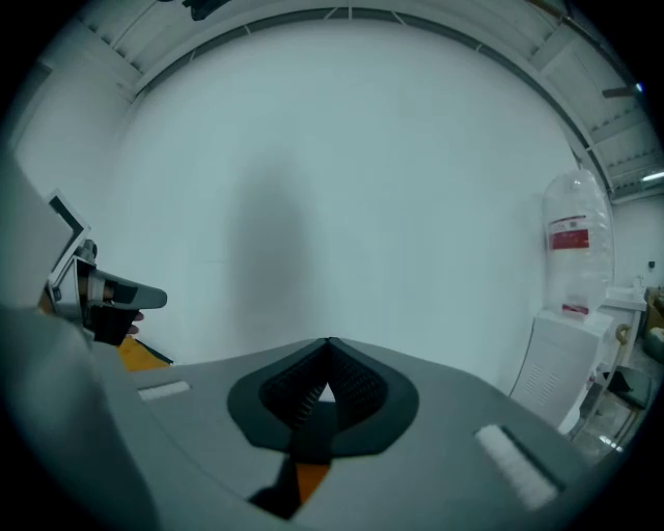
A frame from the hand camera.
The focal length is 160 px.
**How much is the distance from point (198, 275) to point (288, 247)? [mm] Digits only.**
284

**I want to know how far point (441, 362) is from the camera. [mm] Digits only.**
319

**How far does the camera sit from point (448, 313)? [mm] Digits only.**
321

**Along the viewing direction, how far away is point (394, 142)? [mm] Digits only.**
332

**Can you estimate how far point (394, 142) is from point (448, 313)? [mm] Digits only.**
453

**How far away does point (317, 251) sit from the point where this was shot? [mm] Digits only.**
341

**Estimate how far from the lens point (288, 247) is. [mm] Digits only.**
344

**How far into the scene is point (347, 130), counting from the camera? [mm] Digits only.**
339

